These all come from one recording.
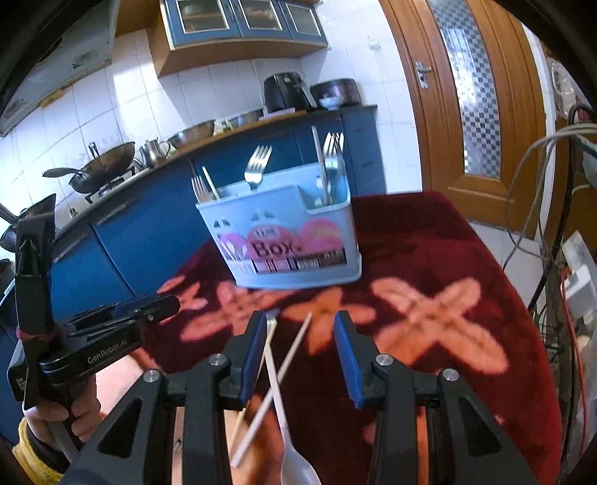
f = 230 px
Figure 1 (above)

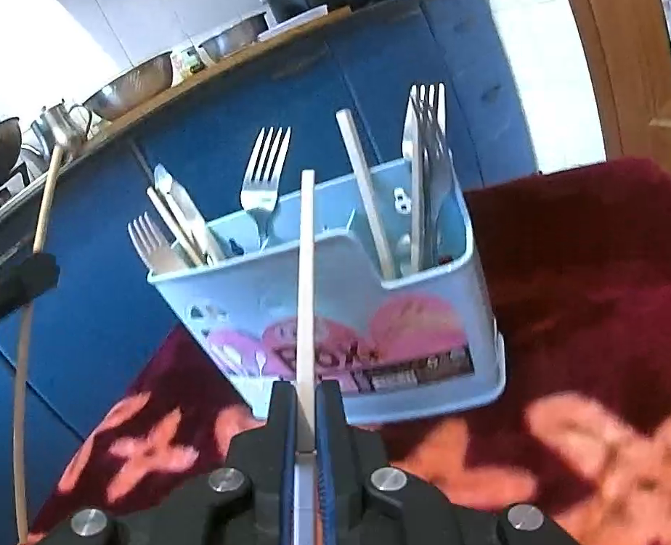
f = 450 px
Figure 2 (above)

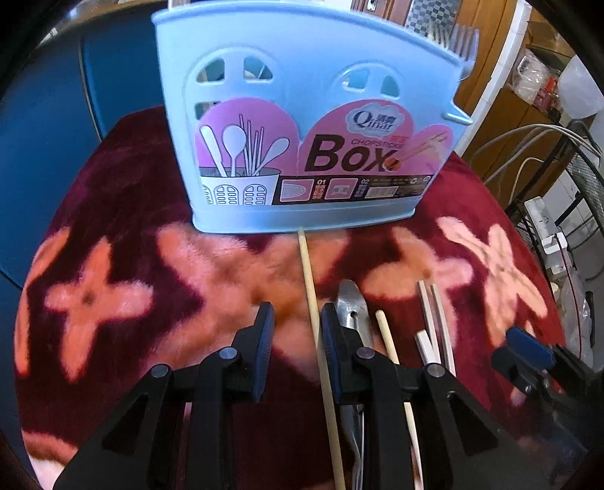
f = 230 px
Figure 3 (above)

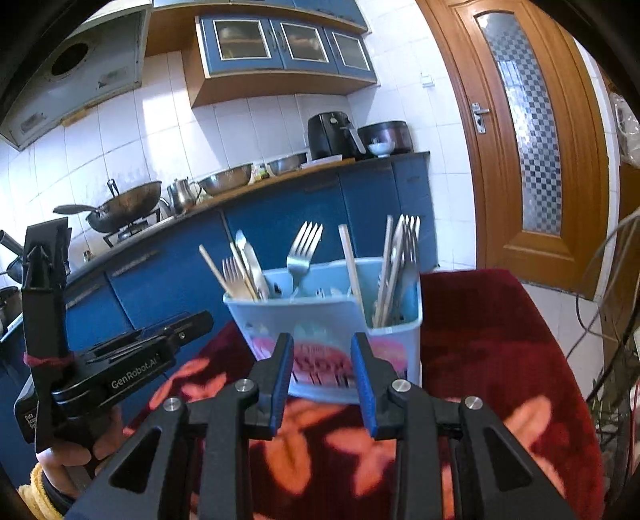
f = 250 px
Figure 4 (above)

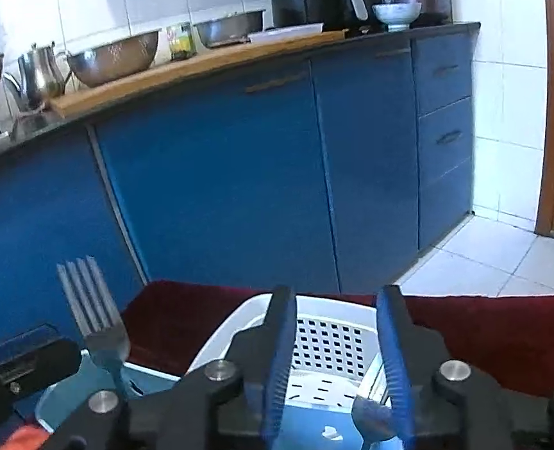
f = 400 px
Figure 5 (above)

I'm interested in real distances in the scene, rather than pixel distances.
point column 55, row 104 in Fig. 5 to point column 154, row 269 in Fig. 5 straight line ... 36.4 cm
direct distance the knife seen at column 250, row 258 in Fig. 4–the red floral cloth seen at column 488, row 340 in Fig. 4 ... 32.2 cm
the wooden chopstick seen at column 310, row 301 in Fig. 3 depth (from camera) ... 12.8 cm
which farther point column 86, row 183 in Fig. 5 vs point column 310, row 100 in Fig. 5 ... point column 310, row 100 in Fig. 5
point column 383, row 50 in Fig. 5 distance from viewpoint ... 90.9 cm
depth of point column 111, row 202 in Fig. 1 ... 49.3 cm
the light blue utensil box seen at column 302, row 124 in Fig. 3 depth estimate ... 9.4 cm
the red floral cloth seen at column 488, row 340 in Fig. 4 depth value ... 26.2 cm
